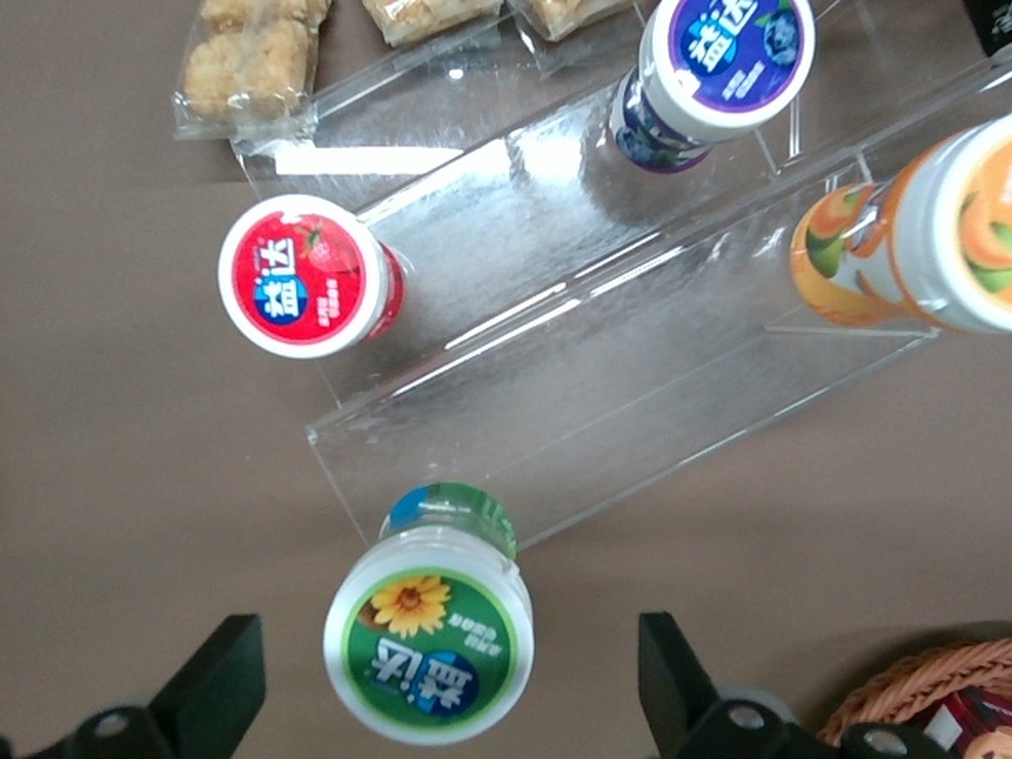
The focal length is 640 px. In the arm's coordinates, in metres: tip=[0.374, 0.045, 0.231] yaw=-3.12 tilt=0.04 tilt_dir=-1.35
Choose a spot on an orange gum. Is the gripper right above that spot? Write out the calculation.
Orange gum: at (931, 230)
Spot straight below the gripper: (458, 607)
Offset right in the picture ≈ 0.119 m
Offset up in the picture ≈ 0.093 m
Picture right, in the arm's axes = (cos(yaw), sin(yaw)) = (cos(-3.12), sin(-3.12)) = (-1.000, -0.022)
Picture up, in the arm's axes = (-sin(yaw), cos(yaw)) = (0.022, -1.000)
Move = offset right × picture right + offset up × picture up = 0.119 × (-1.000, -0.022) + 0.093 × (0.022, -1.000) = (-0.117, -0.096) m
New position = tip + move = (0.374, 0.045) + (-0.117, -0.096) = (0.257, -0.051) m
Distance to move = √((-0.117)² + (-0.096)²) = 0.151 m
Lined up (within 0.02 m)? 0.151 ≥ 0.02, so no
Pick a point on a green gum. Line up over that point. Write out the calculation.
Green gum: at (428, 643)
Spot straight below the gripper: (458, 607)
Offset right in the picture ≈ -0.008 m
Offset up in the picture ≈ -0.009 m
Picture right, in the arm's axes = (cos(yaw), sin(yaw)) = (cos(-3.12), sin(-3.12)) = (-1.000, -0.022)
Picture up, in the arm's axes = (-sin(yaw), cos(yaw)) = (0.022, -1.000)
Move = offset right × picture right + offset up × picture up = -0.008 × (-1.000, -0.022) + (-0.009) × (0.022, -1.000) = (0.008, 0.009) m
New position = tip + move = (0.374, 0.045) + (0.008, 0.009) = (0.382, 0.054) m
Distance to move = √(0.008² + 0.009²) = 0.012 m
Lined up before moving (within 0.02 m)? 0.012 < 0.02, so yes
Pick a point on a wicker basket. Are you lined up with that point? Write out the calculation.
Wicker basket: at (912, 708)
Spot straight below the gripper: (458, 607)
Offset right in the picture ≈ 0.234 m
Offset up in the picture ≈ -0.136 m
Picture right, in the arm's axes = (cos(yaw), sin(yaw)) = (cos(-3.12), sin(-3.12)) = (-1.000, -0.022)
Picture up, in the arm's axes = (-sin(yaw), cos(yaw)) = (0.022, -1.000)
Move = offset right × picture right + offset up × picture up = 0.234 × (-1.000, -0.022) + (-0.136) × (0.022, -1.000) = (-0.237, 0.131) m
New position = tip + move = (0.374, 0.045) + (-0.237, 0.131) = (0.137, 0.176) m
Distance to move = √((-0.237)² + 0.131²) = 0.271 m
Lined up (within 0.02 m)? 0.271 ≥ 0.02, so no
